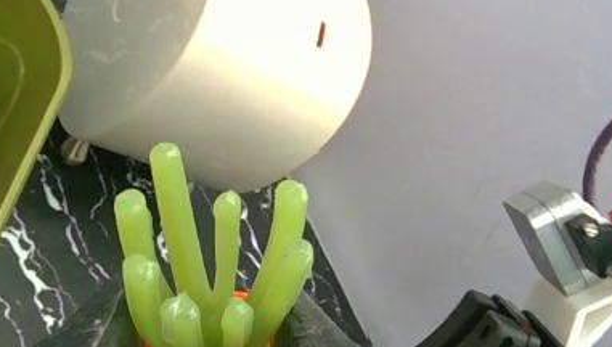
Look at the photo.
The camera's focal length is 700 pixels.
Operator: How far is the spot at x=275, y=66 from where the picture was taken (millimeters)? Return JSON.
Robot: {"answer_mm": 523}
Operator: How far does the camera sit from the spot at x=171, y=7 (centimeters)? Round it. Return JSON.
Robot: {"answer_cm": 50}
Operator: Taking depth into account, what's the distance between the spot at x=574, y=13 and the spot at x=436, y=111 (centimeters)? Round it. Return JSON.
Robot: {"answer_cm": 17}
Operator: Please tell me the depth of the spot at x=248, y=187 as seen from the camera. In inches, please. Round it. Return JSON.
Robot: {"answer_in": 25}
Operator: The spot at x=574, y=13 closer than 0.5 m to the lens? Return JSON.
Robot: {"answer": false}
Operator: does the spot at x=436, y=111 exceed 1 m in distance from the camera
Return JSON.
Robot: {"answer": false}
